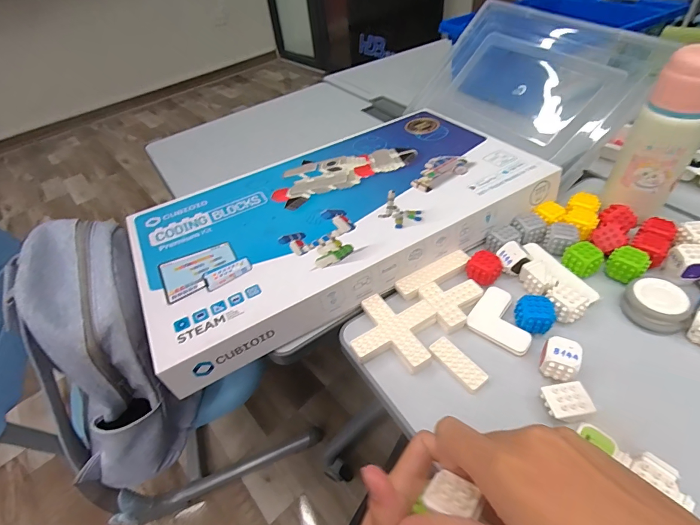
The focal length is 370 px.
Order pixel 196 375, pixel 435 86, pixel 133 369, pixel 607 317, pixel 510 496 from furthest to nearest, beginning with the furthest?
pixel 435 86, pixel 133 369, pixel 607 317, pixel 196 375, pixel 510 496

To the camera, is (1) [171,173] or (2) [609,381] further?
(1) [171,173]

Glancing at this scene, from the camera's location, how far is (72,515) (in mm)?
835

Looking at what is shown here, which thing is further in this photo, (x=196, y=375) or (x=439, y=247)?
(x=439, y=247)

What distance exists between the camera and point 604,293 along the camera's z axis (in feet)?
1.440

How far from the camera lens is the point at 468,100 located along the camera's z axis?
0.740m

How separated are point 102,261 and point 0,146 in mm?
2323

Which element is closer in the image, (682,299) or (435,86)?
(682,299)

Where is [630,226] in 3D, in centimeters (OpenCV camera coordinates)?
(36.0, -4.6, 47.6)

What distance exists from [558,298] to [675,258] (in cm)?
15.2

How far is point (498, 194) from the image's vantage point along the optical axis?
485mm

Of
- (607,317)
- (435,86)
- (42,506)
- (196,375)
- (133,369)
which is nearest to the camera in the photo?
(196,375)

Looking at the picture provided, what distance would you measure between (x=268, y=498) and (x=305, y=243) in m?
0.707

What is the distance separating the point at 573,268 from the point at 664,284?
8.7 cm

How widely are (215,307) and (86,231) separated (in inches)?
9.94

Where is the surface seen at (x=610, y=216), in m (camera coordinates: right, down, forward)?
(0.342, -0.061, 0.486)

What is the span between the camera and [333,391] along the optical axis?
1046mm

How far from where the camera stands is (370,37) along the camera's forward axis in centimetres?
201.1

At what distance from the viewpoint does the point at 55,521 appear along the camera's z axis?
844 millimetres

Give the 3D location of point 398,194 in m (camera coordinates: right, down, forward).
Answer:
(0.067, -0.095, 0.516)

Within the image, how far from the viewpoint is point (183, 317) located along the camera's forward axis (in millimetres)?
398

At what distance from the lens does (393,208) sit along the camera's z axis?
49.5cm

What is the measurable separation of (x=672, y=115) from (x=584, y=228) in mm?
148
